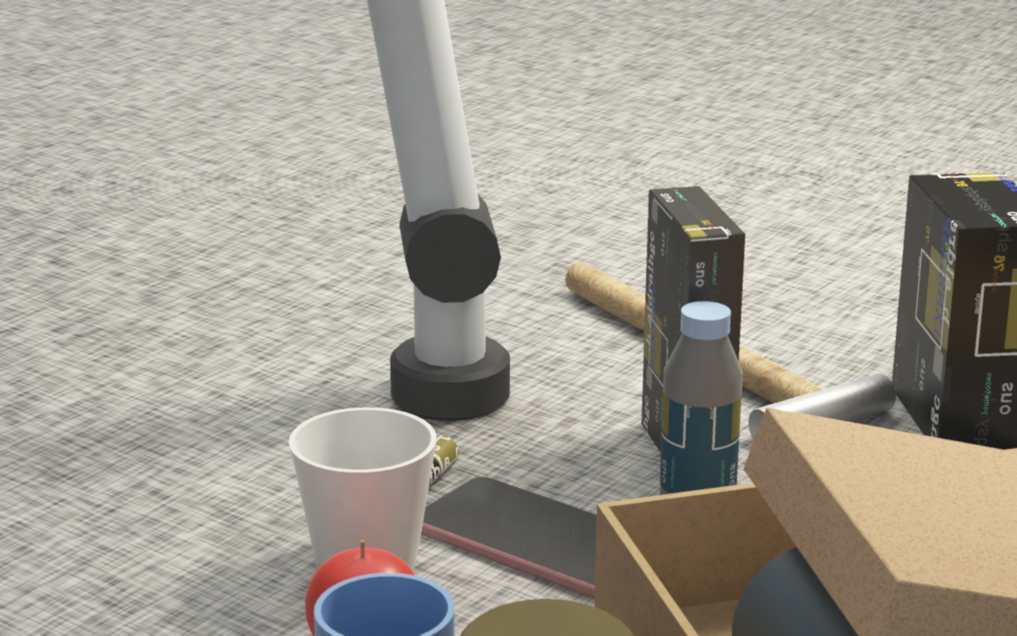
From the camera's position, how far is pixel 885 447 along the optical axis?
1075 millimetres

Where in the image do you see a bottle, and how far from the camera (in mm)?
(701, 404), 1229 mm

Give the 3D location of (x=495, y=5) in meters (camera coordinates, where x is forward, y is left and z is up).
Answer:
(2.500, 0.016, 0.387)

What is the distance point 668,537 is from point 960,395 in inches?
11.60

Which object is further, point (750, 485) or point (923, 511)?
point (750, 485)

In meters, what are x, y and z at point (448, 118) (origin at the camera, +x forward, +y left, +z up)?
(1.330, 0.040, 0.132)

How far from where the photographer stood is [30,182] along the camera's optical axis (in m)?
1.866

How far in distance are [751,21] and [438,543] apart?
1.338 metres

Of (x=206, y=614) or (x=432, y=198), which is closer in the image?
(x=206, y=614)

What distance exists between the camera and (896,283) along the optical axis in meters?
1.637

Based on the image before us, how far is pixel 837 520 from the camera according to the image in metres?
0.986

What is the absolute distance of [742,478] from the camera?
1.316 meters

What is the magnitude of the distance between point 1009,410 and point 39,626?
0.642 m

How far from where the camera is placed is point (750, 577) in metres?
1.164

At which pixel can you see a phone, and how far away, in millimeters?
[518, 531], 1231 millimeters

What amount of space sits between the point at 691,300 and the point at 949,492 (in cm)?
26.4

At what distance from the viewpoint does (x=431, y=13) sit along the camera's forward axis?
1.303 metres

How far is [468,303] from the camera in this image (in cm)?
138.1
